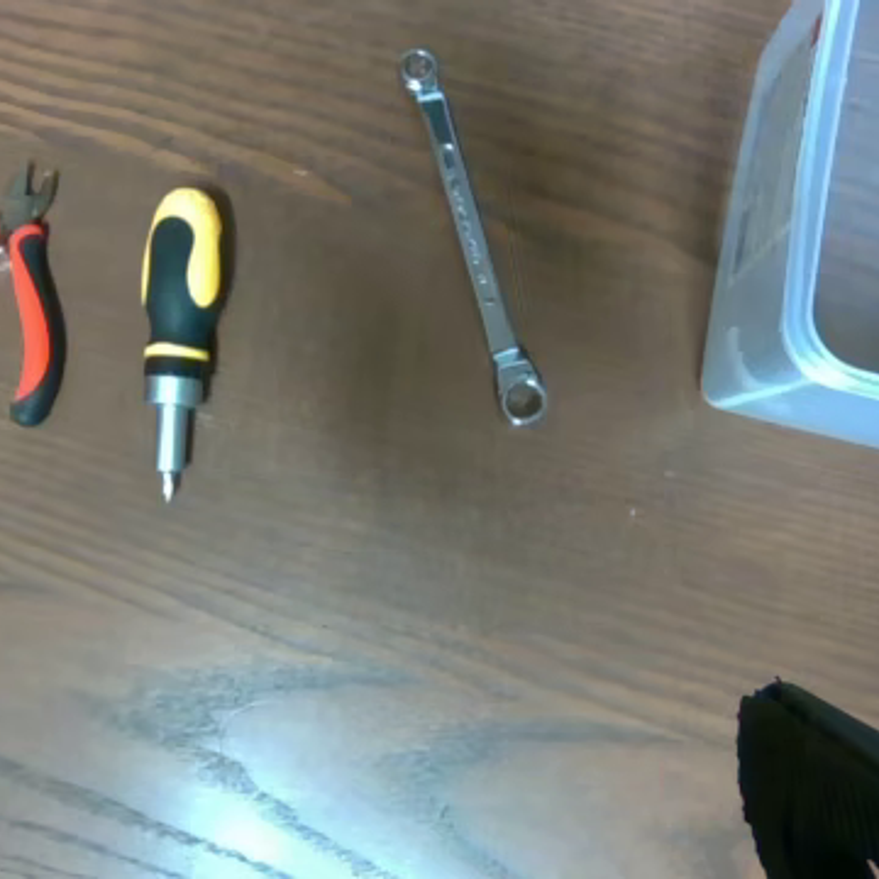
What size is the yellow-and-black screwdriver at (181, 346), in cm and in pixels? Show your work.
Physical span ≈ 10.8 cm
Edge pixels: (181, 189), (181, 470)
Span in pixels = 470 - 189 = 281 px
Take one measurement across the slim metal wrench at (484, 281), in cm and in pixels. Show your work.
Physical span ≈ 16.7 cm
Edge pixels: (409, 51), (531, 422)
Span in pixels = √((531 - 409)² + (422 - 51)²) = 391 px
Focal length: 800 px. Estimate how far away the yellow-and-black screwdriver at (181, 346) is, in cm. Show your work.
Depth = focal length · physical span / span in pixels = 800 · 10.8 / 281 = 30.7 cm
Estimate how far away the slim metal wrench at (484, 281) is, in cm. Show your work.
Depth = focal length · physical span / span in pixels = 800 · 16.7 / 391 = 34.2 cm
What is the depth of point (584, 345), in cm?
31.9
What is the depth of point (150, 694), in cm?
30.4
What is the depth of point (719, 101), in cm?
33.4
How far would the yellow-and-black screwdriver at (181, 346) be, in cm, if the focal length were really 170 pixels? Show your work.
Depth = focal length · physical span / span in pixels = 170 · 10.8 / 281 = 6.5 cm
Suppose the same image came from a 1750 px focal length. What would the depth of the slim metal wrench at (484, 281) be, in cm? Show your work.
Depth = focal length · physical span / span in pixels = 1750 · 16.7 / 391 = 74.7 cm
